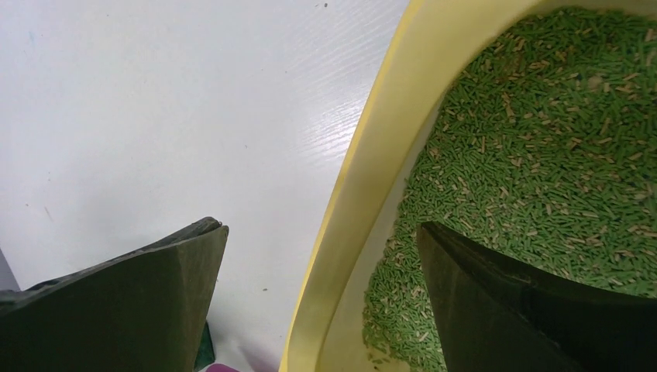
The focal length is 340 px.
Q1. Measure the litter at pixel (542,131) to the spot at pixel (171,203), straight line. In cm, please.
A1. roughly 34.9 cm

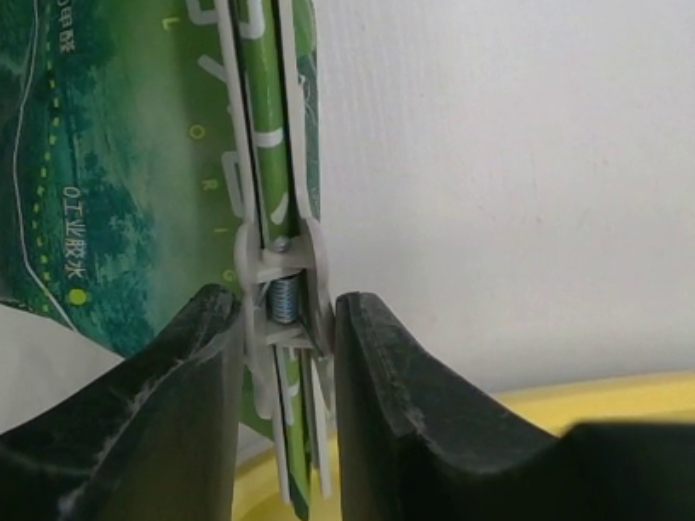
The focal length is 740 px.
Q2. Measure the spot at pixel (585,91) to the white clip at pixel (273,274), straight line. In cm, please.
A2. roughly 27.4 cm

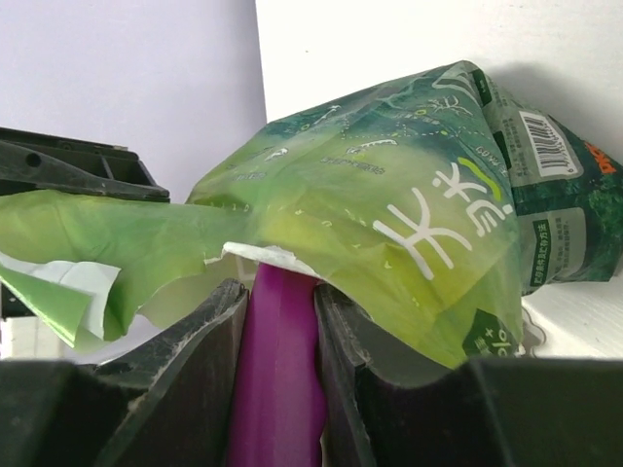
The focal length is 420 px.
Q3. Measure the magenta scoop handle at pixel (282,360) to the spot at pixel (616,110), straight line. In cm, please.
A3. roughly 22.0 cm

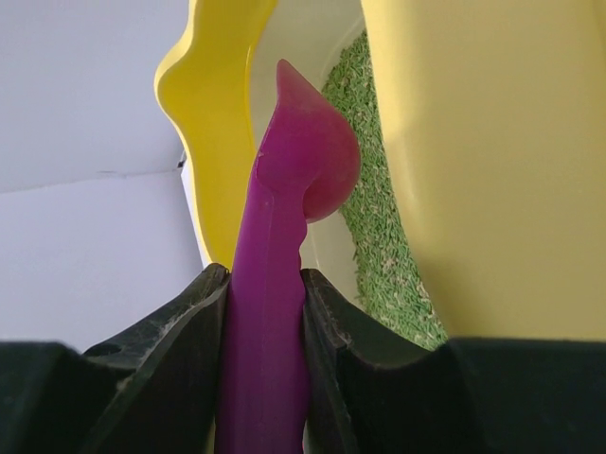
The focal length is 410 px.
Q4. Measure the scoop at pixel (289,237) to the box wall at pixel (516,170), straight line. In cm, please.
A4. roughly 6.2 cm

